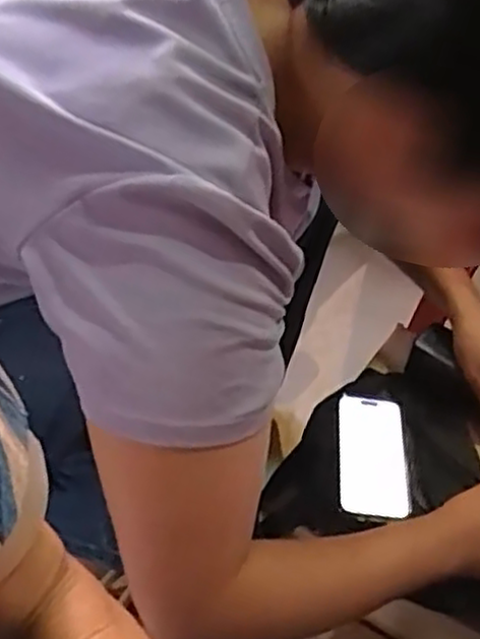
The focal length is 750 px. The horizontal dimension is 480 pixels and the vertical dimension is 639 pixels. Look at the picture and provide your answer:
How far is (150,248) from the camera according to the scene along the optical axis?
1.484ft

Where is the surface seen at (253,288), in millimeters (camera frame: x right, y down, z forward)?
(9, -20, 470)

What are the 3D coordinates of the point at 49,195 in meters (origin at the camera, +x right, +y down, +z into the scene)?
(-0.122, -0.079, 0.485)

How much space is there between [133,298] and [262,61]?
0.603 feet

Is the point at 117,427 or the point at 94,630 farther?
the point at 117,427

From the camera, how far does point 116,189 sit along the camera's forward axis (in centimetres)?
44.8

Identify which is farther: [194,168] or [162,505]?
[162,505]

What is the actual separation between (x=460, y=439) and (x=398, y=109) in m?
0.429

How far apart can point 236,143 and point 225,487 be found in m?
0.223

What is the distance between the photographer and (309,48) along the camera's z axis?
499 mm

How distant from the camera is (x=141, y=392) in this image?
465 mm

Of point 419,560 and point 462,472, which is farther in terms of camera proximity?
point 462,472

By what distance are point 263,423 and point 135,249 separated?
0.473 feet

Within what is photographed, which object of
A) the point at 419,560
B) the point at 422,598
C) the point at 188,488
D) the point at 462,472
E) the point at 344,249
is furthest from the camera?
the point at 344,249

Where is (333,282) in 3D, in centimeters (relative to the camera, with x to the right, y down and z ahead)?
(19.8, -7.8, 158.8)

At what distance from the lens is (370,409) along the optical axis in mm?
827

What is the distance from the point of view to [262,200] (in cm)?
48.5

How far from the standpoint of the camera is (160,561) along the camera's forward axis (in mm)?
527

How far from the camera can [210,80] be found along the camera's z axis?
0.474 m

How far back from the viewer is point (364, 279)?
1531 millimetres

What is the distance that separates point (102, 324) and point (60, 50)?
187 mm

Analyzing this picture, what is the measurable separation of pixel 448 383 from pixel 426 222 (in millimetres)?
320

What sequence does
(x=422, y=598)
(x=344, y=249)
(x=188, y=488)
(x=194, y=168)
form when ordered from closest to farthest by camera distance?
(x=194, y=168) → (x=188, y=488) → (x=422, y=598) → (x=344, y=249)
